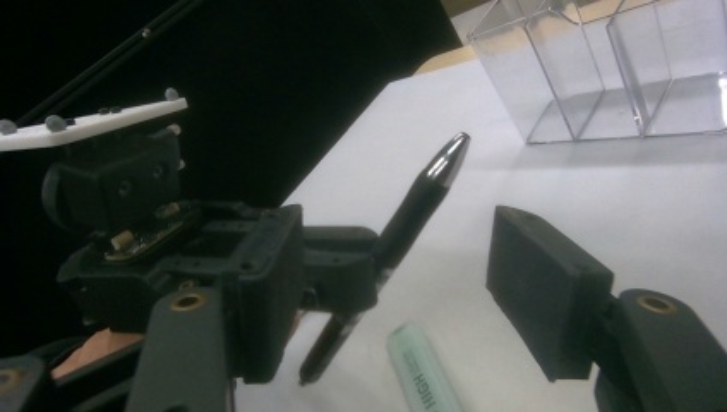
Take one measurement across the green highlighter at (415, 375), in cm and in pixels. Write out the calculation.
Actual size ≈ 2.5 cm
Endpoints: (400, 384), (439, 364)
Size in pixels = √((439 − 400)² + (384 − 364)²) = 44 px
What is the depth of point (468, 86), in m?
0.443
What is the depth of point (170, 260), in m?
0.152
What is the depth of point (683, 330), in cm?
6.1
